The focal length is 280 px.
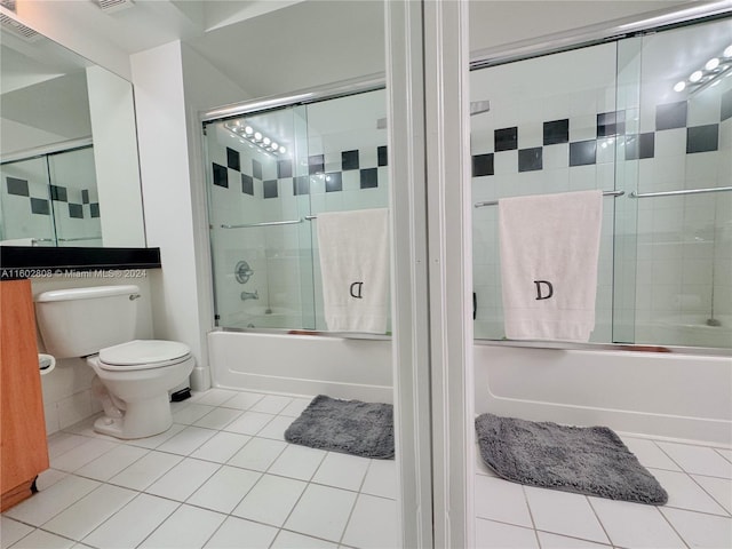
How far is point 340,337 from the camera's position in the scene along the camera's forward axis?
1.47m

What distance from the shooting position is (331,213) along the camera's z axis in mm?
1428

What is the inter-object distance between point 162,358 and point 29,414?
1.22ft

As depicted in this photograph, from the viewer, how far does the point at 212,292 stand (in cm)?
169

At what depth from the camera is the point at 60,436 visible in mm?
1248

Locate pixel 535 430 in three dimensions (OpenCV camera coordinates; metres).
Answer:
(0.70, 0.64, 1.16)

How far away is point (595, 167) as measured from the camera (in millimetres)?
1591

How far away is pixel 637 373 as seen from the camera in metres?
1.13

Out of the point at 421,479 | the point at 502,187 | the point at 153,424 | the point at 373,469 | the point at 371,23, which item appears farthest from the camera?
the point at 502,187

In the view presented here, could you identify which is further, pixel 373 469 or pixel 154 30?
pixel 154 30

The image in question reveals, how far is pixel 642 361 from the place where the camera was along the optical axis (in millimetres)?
1119

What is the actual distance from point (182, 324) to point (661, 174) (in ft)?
9.15

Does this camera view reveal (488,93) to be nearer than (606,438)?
No

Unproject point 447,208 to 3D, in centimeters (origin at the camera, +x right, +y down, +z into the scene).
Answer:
(12, -10, 42)

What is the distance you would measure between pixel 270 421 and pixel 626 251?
2.04m

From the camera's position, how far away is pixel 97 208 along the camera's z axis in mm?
1564

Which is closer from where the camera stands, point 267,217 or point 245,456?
point 245,456

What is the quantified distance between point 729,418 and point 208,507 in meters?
1.84

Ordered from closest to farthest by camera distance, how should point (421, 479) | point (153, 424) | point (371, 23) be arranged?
point (421, 479)
point (153, 424)
point (371, 23)

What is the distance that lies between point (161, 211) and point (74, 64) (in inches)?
31.9

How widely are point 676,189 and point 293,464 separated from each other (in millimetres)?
2317

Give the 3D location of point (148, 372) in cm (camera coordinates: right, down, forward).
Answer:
(-87, 39, 113)

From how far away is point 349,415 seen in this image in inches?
52.1
